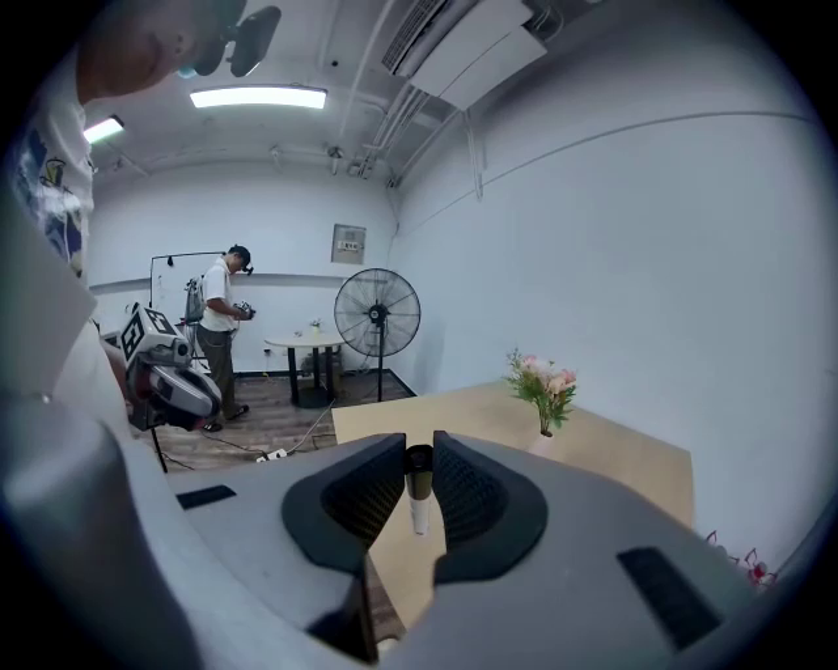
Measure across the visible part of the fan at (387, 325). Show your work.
Physical size ≈ 70.3 cm
Edge pixels: (350, 347), (419, 307)
Apparent size = √((419 − 350)² + (347 − 307)²) = 80 px
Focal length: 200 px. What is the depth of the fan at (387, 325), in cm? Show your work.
Distance = focal length × physical size / apparent size = 200 × 70.3 / 80 = 175.8 cm
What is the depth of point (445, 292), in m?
1.739
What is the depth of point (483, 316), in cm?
134.9
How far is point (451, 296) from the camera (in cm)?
167.8
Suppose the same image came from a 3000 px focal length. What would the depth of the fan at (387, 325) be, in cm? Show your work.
Distance = focal length × physical size / apparent size = 3000 × 70.3 / 80 = 2636.2 cm
